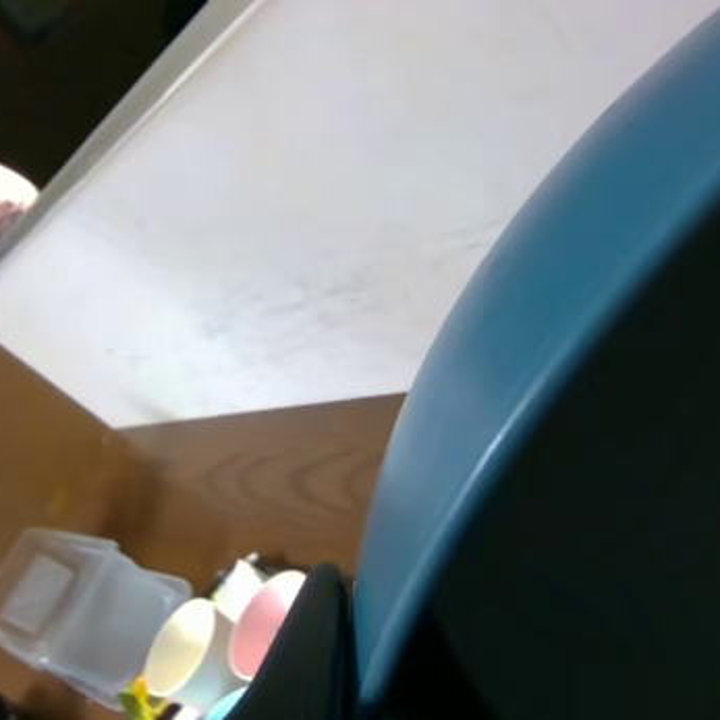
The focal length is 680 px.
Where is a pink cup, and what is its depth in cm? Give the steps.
Location: (260, 604)
Opposite edges: (234, 672), (286, 570)
Apparent span = √((286 - 234)² + (672 - 570)²) = 114 px
Real span ≈ 7.5 cm
Depth = focal length × real span / apparent span = 680 × 7.5 / 114 = 44.7 cm
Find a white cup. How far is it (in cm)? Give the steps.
Location: (191, 677)
Opposite edges: (161, 696), (231, 626)
Apparent span = √((231 - 161)² + (696 - 626)²) = 99 px
Real span ≈ 7.0 cm
Depth = focal length × real span / apparent span = 680 × 7.0 / 99 = 48.1 cm
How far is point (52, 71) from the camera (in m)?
0.635
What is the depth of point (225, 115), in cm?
51.0
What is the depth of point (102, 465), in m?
1.238
